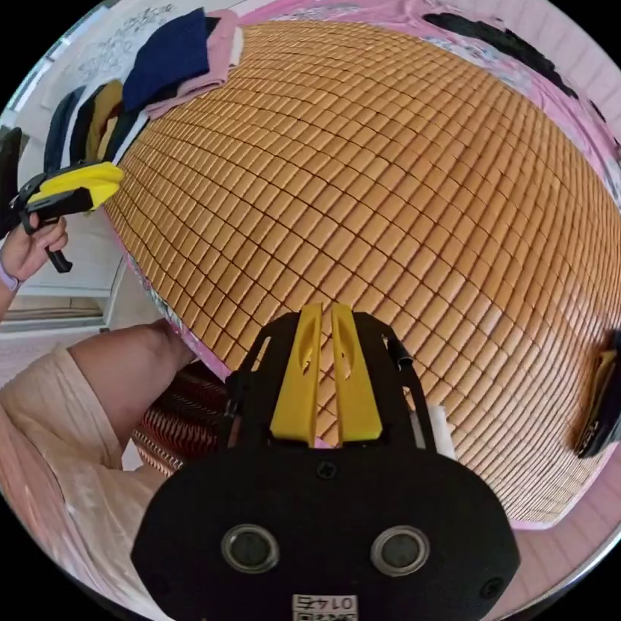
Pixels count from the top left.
Could you tell me how far apart the spot at (x=391, y=211) and the spot at (x=349, y=264) really are?
3.2 in.

Quick one: depth of the spot at (x=335, y=261)?
9.0 in.

More than 4 in between the camera and the spot at (x=331, y=438)? Reply YES or NO.
YES.

Distance between the spot at (x=242, y=278) and the spot at (x=335, y=261) please
4.6 in.

